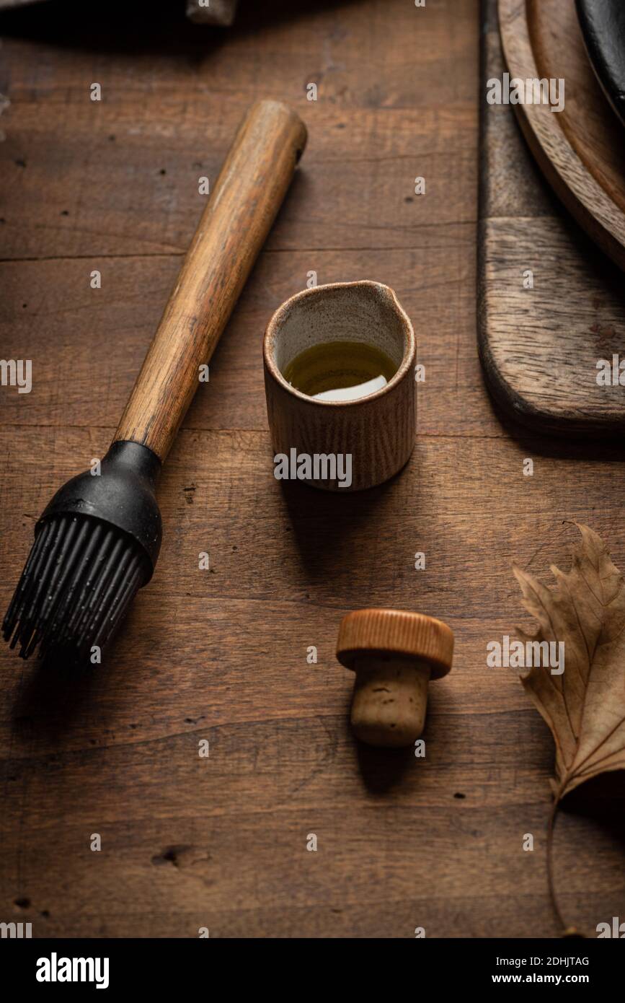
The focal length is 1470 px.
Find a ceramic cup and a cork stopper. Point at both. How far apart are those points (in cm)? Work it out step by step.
Ceramic cup: at (341, 421), depth ≈ 41.1 cm
Cork stopper: at (393, 671), depth ≈ 39.8 cm
Gap in the image plane ≈ 7.0 cm
Depth gap = 41.1 - 39.8 = 1.3 cm
Straight-line distance = √(gap in the image plane² + depth gap²) = √(7.0² + 1.3²) = 7.1 cm
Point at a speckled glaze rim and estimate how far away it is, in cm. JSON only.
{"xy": [323, 291], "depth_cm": 42.8}
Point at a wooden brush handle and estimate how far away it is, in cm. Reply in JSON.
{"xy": [215, 273], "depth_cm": 45.6}
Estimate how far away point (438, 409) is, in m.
0.46
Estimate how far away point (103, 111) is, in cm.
51.6
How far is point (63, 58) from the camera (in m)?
0.53
